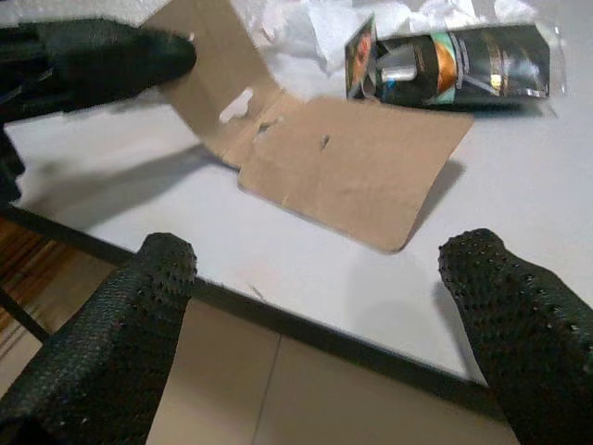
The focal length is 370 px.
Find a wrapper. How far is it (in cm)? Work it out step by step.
Location: (455, 60)
Edges: (344, 61), (550, 68)
Size in pixels = sqrt((550 - 344)^2 + (68 - 61)^2) = 206 px
Actual size ≈ 9.9 cm
Distance = focal length * actual size / size in pixels = 370 * 9.9 / 206 = 17.8 cm
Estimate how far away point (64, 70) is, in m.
0.12
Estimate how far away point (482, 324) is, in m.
0.08
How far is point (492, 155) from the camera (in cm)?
16.0
